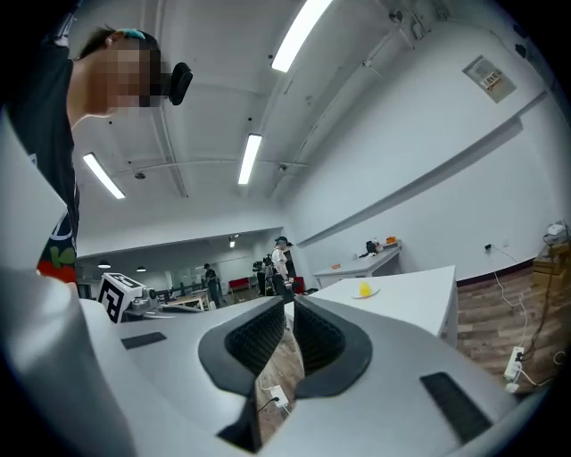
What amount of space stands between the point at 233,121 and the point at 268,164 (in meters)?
1.290

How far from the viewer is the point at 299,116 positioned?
200.3 centimetres

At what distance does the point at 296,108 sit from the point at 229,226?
304.2cm

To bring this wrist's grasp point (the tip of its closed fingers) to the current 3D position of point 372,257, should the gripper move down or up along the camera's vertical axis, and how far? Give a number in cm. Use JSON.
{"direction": "down", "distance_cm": 34.2}

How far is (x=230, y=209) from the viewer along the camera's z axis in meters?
3.590

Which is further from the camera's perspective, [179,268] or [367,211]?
[179,268]

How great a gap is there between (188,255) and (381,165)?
6.475 m

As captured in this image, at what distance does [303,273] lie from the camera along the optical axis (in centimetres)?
374.7

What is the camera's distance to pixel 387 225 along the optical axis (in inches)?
70.03

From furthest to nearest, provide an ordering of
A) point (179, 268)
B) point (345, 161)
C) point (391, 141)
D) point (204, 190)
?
point (179, 268)
point (204, 190)
point (345, 161)
point (391, 141)

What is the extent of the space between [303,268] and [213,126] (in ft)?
12.945

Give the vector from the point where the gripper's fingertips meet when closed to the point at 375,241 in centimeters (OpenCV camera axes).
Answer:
(133.2, 14.3, 169.1)

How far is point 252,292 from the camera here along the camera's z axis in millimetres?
4984

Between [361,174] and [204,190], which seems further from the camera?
[204,190]

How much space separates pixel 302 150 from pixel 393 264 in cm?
255.0

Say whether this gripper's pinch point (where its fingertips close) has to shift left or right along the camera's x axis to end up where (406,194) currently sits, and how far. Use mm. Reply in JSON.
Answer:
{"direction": "right", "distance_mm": 1650}

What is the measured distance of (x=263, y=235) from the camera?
5858 millimetres

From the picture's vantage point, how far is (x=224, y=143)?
2267 mm

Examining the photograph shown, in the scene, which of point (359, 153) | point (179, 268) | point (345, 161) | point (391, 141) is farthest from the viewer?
point (179, 268)

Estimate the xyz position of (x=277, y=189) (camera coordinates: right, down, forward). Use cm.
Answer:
(-27.5, -115.9, 395.4)

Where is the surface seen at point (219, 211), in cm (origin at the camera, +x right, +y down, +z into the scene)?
(-180.2, -44.4, 344.7)

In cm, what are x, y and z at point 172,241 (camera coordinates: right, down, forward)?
(-278.0, 32.2, 273.3)

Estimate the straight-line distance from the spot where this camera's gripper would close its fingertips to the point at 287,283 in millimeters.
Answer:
2098

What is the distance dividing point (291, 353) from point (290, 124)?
3.626m

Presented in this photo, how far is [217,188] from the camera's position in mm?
3467

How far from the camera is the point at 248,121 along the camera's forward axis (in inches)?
78.33

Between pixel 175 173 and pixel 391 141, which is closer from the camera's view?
pixel 391 141
